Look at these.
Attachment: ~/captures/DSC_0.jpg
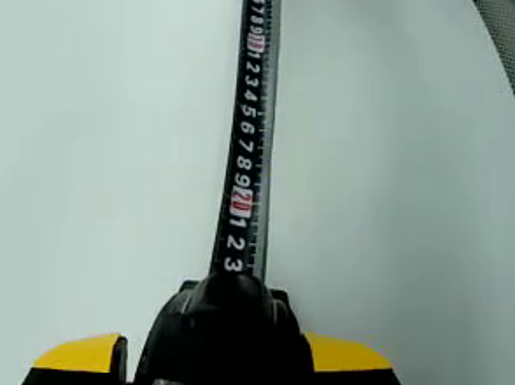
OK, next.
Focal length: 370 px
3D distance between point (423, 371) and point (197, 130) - 17.8 cm
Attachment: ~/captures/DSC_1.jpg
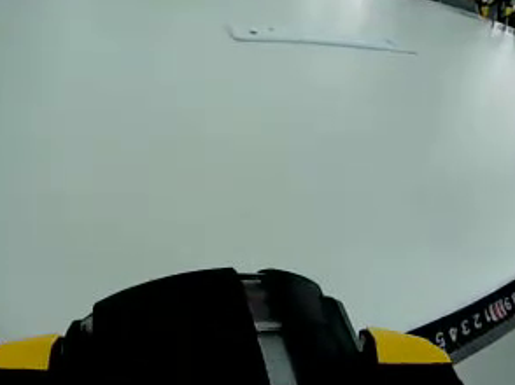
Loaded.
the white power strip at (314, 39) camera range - 48.5 cm
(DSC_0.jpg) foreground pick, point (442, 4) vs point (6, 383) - Point (6, 383)
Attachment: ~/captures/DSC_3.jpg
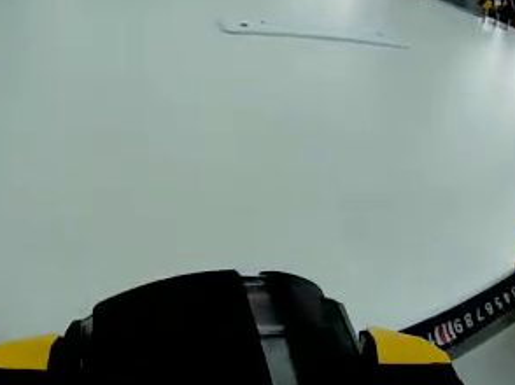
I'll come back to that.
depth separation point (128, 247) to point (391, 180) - 8.3 cm
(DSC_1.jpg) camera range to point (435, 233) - 23.4 cm
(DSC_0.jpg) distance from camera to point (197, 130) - 19.9 cm
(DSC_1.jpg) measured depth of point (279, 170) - 25.6 cm
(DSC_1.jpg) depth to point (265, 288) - 8.3 cm
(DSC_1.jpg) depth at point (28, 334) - 13.9 cm
